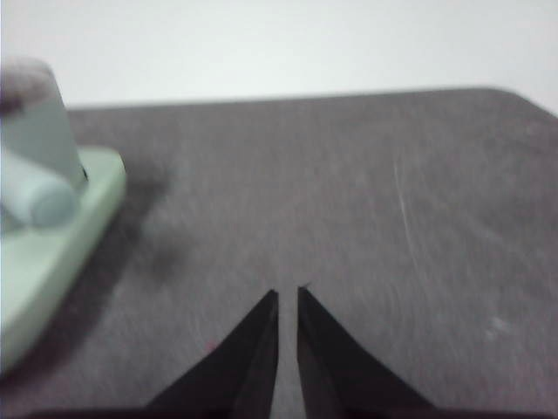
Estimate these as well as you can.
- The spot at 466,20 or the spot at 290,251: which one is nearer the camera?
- The spot at 290,251.
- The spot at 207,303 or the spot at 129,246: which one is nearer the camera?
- The spot at 207,303.
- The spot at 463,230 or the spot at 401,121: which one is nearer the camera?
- The spot at 463,230.
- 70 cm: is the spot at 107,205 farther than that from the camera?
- No.
